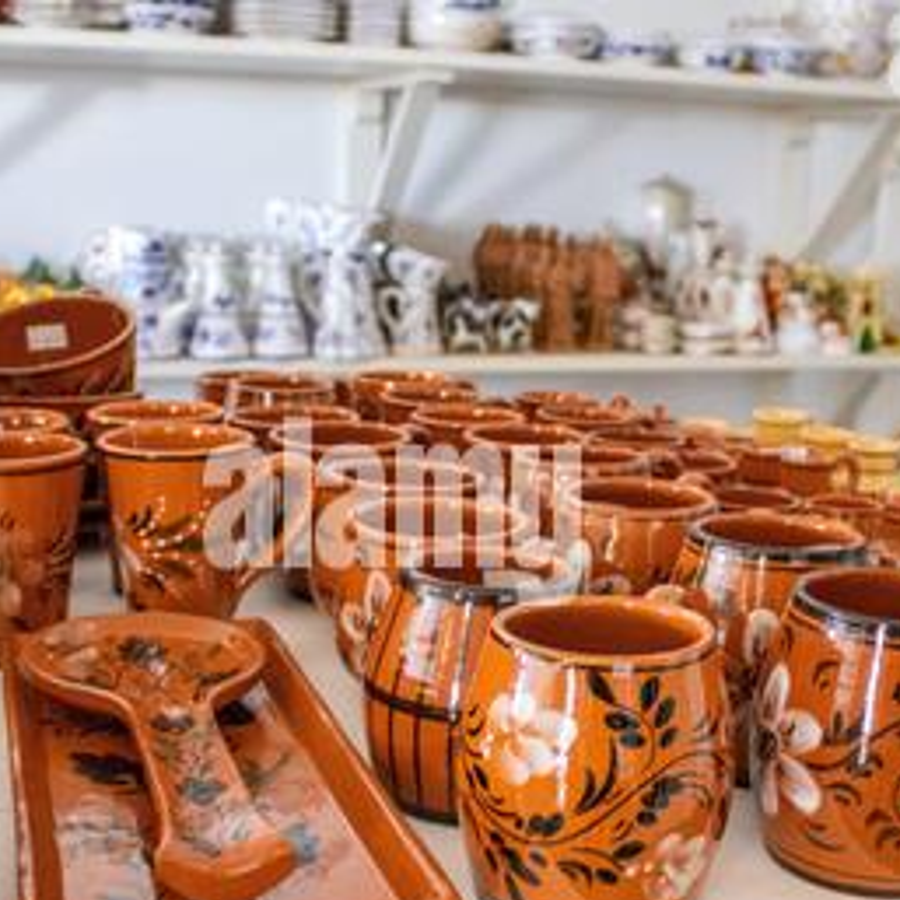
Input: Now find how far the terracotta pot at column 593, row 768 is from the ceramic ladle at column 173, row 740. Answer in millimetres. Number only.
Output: 181
